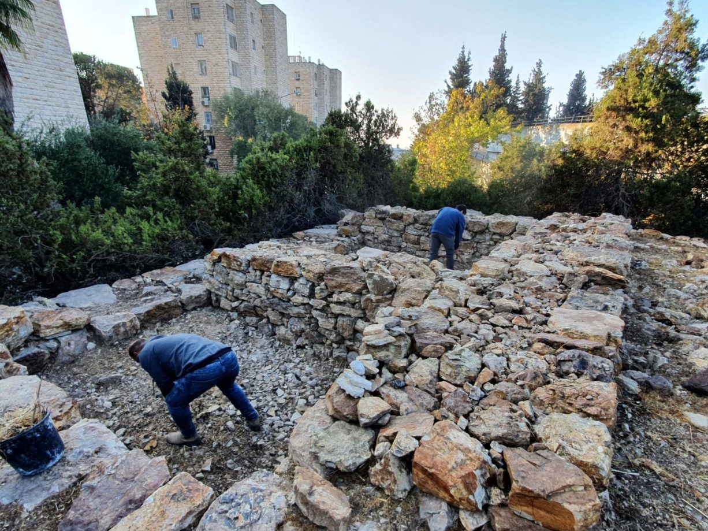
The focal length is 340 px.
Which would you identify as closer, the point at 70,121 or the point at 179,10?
the point at 70,121

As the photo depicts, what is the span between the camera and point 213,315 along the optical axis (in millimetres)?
4895

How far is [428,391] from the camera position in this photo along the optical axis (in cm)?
210

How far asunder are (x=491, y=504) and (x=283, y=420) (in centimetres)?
205

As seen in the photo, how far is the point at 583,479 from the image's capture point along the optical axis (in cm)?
138

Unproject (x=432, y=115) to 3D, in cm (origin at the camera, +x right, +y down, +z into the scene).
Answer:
(493, -935, 2155)

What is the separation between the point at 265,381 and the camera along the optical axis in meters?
3.62

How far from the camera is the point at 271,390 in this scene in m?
3.48

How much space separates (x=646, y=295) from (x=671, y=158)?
743 centimetres

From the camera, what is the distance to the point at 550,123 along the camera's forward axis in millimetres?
27547

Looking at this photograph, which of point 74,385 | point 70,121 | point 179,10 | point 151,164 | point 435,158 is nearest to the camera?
point 74,385

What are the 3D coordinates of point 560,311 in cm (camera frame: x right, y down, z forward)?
(166, 37, 278)

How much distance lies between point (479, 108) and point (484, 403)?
72.3ft

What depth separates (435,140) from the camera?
17.2 meters

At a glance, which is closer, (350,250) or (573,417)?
(573,417)

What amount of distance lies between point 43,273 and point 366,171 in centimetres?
717

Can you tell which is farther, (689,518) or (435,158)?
(435,158)

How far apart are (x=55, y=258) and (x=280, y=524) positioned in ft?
17.5

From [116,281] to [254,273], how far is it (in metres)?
2.34

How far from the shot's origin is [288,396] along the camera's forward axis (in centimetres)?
341

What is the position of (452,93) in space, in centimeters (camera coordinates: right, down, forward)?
(621, -1085, 2175)

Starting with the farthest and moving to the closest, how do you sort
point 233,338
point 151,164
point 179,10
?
point 179,10
point 151,164
point 233,338

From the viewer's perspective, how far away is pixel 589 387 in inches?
73.9
